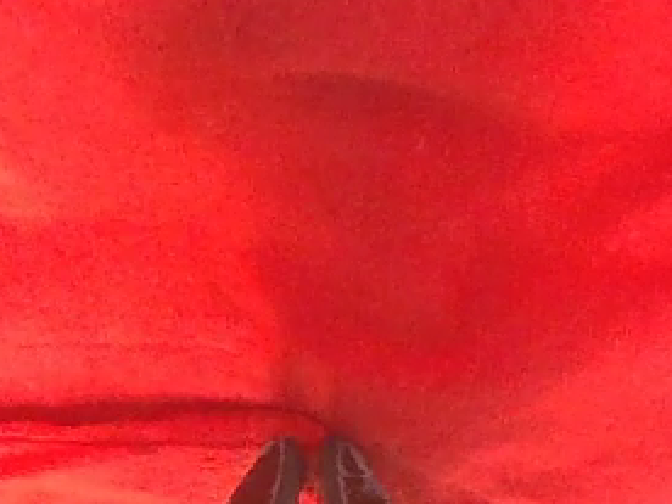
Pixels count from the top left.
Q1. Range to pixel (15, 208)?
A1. ~13.1 centimeters.

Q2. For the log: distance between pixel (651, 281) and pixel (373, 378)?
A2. ~4.0 centimeters.

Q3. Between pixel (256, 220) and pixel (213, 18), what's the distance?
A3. ~2.8 centimeters.

